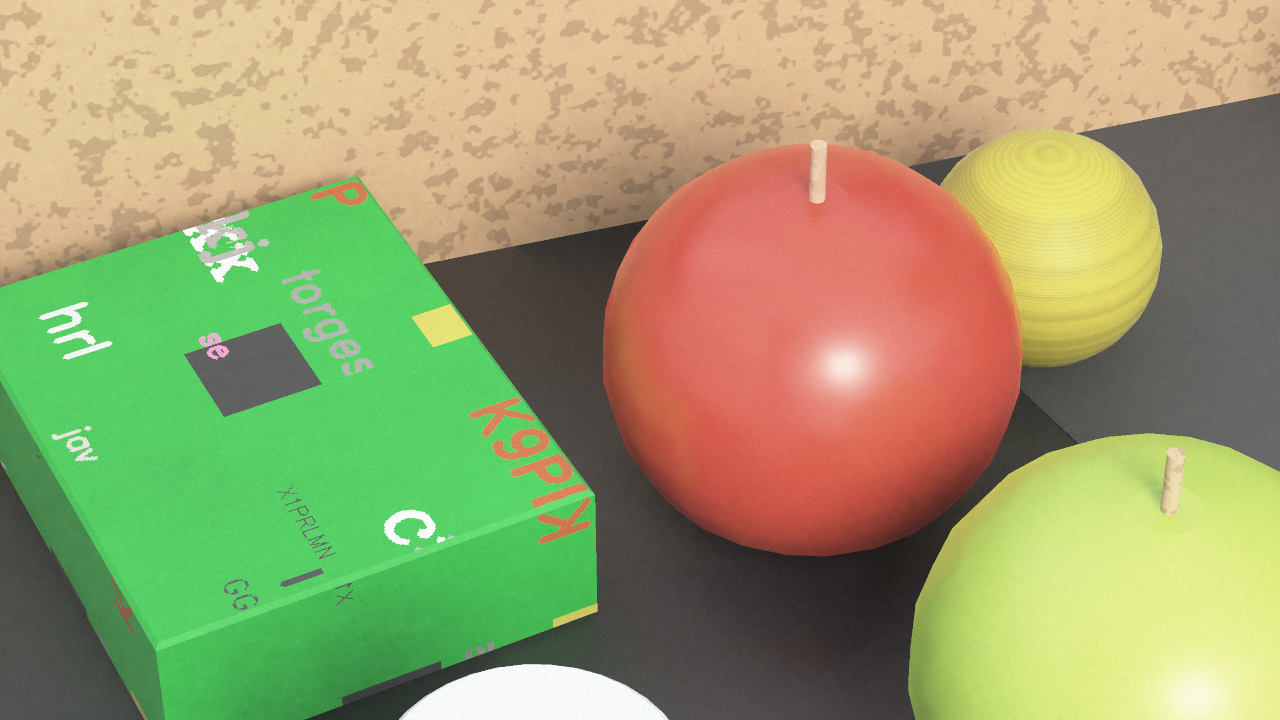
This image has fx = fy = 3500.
Q: Taking depth into account, what's the distance between pixel (x=646, y=27) and pixel (x=709, y=283), in inches? No need to be exact. Answer in JSON.
A: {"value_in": 3}
Q: Please report the distance between the lens and the ball @ (x=1064, y=237). (Unit: inches) No need to be exact. Answer in JSON.
A: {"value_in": 22}
Q: At what distance from the camera does pixel (x=646, y=27) appear, in inches? No need to be exact. Answer in JSON.
A: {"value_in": 23}
Q: Does pixel (x=175, y=89) lie beyond 13 inches of the camera? Answer in JSON.
A: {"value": true}
Q: depth from camera for pixel (x=42, y=303)
(Unit: inches) No need to be exact. Answer in JSON.
A: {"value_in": 22}
Q: What's the depth of pixel (x=207, y=502) in this frame, in inches? No need to be exact. Answer in JSON.
A: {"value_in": 21}
Q: What is the depth value of pixel (x=1150, y=627), in inches? No need to be exact. Answer in JSON.
A: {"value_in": 18}
Q: I want to know how far pixel (x=1025, y=240) is from the camera. (Unit: inches) No need to be exact. Answer in JSON.
A: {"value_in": 22}
